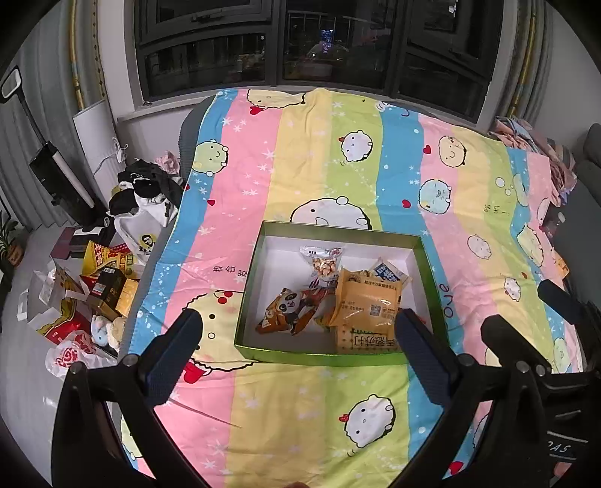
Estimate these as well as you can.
Give the 3D distance separating pixel (493, 258) and the cracker pack @ (364, 340). Round it.
43 cm

What distance separates the cracker pack @ (364, 340) from the camera? Round it.
26 cm

Distance between pixel (450, 158) and pixel (450, 244) please
Round it.
24 cm

Depth estimate for pixel (123, 321), please. Round it.
51 cm

Checking: how far is pixel (493, 258) from my camera right now? Round it.
42 cm

Tell me the distance from the viewpoint to pixel (450, 244). Round it.
44 cm

Pixel (180, 176) further away than pixel (243, 73)? (Y/N)
N

Please verify whether the lens is less than 120 cm from pixel (450, 158). (Y/N)
Y

